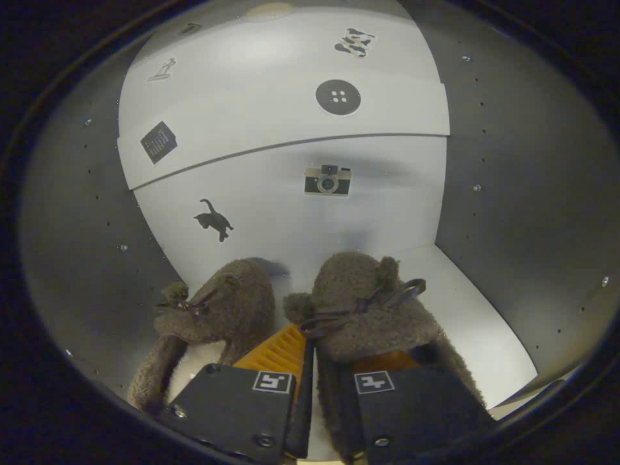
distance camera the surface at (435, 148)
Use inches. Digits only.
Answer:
7
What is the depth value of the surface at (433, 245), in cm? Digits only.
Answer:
24
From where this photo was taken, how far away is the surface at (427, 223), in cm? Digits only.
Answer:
22
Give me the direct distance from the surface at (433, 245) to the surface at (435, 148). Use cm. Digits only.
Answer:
14
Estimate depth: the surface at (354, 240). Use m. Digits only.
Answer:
0.23
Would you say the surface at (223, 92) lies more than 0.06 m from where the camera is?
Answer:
yes
